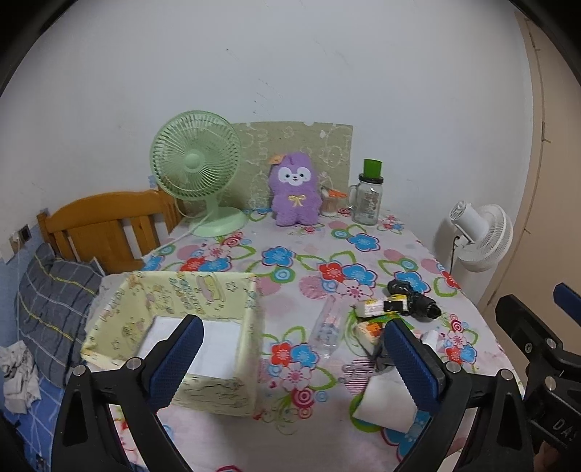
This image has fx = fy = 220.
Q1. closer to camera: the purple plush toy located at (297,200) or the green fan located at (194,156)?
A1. the green fan

